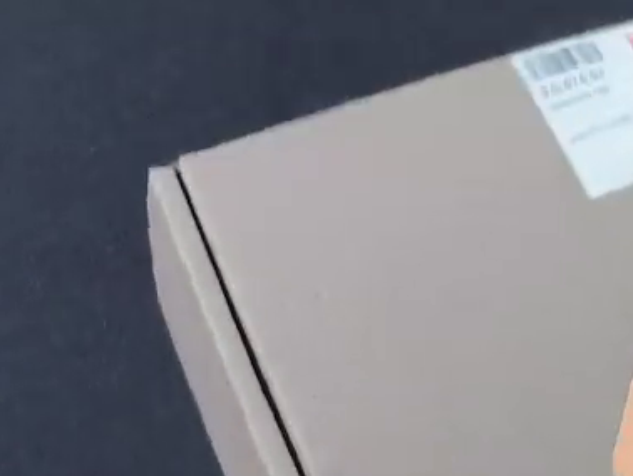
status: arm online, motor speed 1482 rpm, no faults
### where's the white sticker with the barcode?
on top of the cardboard box

### Could you work out the distance between the point at (298, 379) and the closed cardboard box @ (456, 329)? Tell me briefly.
~39 mm

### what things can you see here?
a cardboard box, a white barcode label, a dark surface, and part of something orange at the right edge

### In this photo, does the point at (82, 238) lie less than 100 mm from the point the shot was taken from? Write 1 for yes and 0 for no.
0

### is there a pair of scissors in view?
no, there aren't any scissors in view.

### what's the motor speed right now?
the motor speed is 1482 rpm.

### Give me the depth of the closed cardboard box @ (456, 329). Tell me briefly.
Approximately 212 mm.

### Find the depth of the point at (298, 379). Answer in a sentence.
I'd estimate 201 mm.

